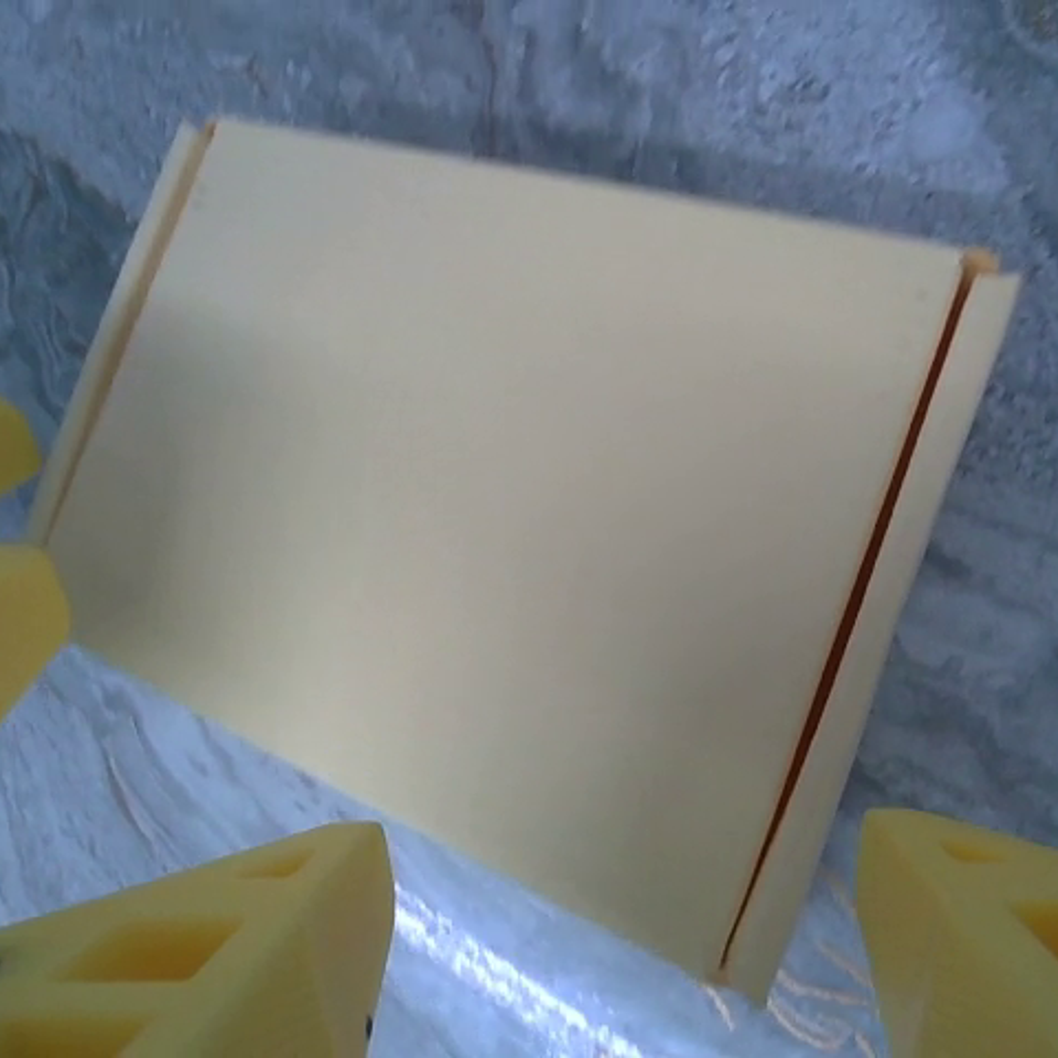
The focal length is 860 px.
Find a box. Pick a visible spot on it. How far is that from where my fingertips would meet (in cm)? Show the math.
Where the fingertips would meet: at (623, 855), depth: about 9.3 cm
Box: at (501, 574), depth: about 12.8 cm
Forward = object depth - fingertip depth = 12.8 - 9.3 = 3.5 cm
Right of the fingertips: about -1.8 cm
Down from the fingertips: about -2.9 cm
Straight-line distance = sqrt(forward^2 + right^2 + down^2) = sqrt(3.5^2 + (-1.8)^2 + (-2.9)^2) = 4.9 cm
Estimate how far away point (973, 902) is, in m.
0.07
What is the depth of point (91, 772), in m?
0.20
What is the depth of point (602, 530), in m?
0.12
